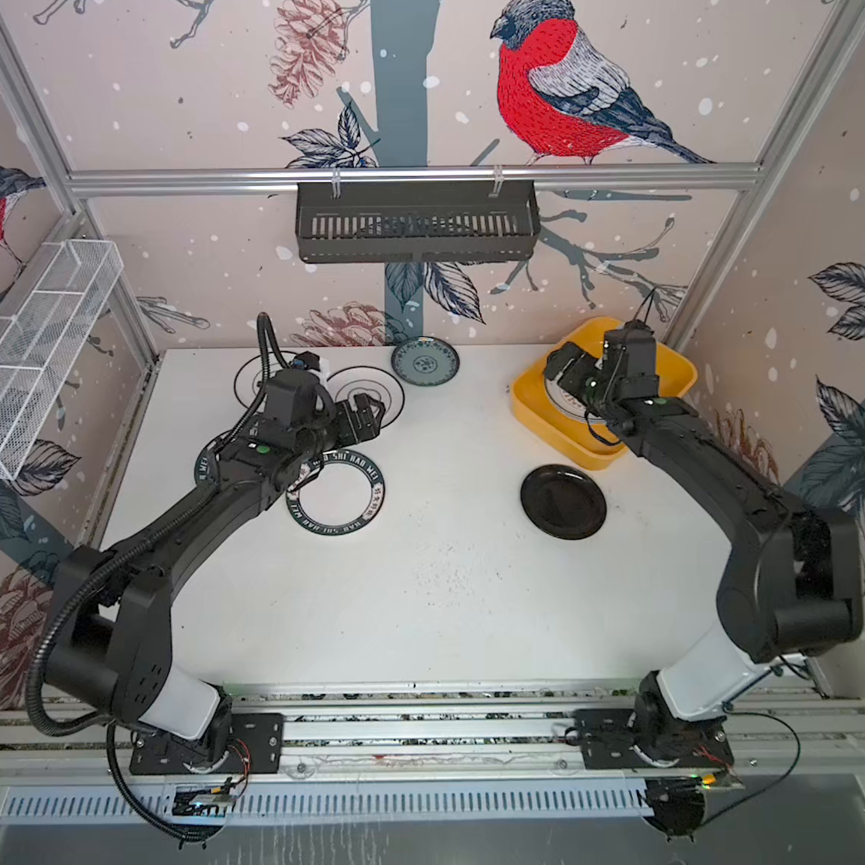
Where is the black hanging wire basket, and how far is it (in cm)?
(357, 223), 107.8 cm
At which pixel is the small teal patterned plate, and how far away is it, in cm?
(420, 361), 120.9 cm
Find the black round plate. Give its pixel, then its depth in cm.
(557, 500), 118.2 cm
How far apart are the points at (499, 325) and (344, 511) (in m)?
0.548
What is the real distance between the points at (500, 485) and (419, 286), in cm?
44.6
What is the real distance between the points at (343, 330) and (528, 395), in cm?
43.0
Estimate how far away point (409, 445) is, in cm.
108.3
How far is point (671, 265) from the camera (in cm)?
109.5
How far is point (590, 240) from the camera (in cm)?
106.9
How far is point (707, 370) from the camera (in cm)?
112.5
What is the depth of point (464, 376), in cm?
119.8
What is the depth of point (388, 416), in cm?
110.2
